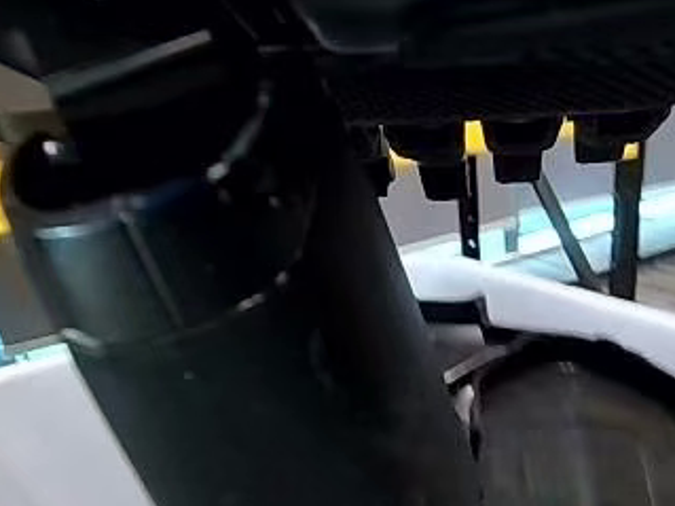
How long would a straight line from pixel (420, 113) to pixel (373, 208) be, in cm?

1.5

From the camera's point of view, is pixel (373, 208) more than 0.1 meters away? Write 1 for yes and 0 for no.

0

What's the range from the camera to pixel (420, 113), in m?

0.074

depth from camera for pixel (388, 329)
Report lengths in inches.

2.5

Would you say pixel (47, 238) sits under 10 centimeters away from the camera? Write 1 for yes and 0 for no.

1

